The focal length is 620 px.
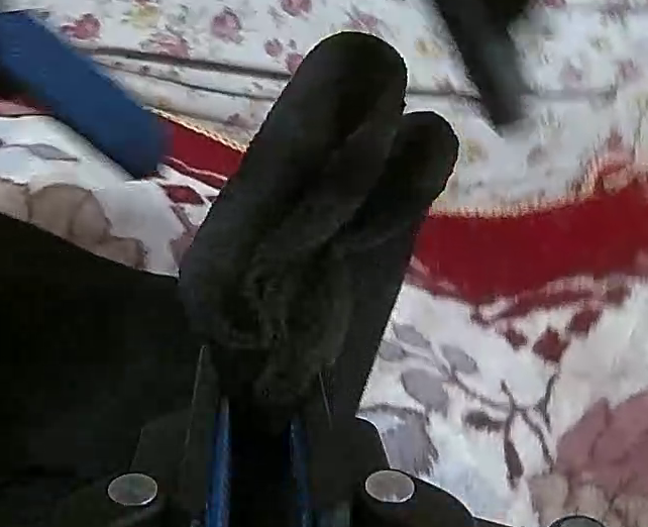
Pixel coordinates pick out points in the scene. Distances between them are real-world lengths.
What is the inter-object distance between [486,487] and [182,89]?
36.0 centimetres

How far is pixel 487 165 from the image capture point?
49.5 cm

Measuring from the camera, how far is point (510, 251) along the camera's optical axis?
1.470 ft

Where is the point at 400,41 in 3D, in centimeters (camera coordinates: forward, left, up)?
(48.4, -6.5, 17.9)

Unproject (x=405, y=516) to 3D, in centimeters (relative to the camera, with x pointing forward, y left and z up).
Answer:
(7.3, -1.1, -3.2)

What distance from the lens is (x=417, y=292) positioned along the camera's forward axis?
402 millimetres

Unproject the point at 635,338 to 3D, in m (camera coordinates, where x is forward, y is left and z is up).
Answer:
(0.329, -0.182, -0.046)

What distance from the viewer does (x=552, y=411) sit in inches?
12.82

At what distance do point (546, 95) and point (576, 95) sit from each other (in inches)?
1.24

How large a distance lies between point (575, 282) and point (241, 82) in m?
0.287

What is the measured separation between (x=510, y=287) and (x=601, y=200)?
10.4cm

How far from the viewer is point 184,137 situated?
1.473 ft

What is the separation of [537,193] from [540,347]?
17.2 centimetres

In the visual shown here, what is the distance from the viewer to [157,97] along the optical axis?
46.2 centimetres

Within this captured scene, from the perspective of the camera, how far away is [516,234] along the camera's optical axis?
45.8cm

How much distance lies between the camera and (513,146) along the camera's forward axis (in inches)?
19.51

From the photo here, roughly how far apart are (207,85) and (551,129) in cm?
28.9

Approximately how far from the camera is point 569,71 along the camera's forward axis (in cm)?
50.5
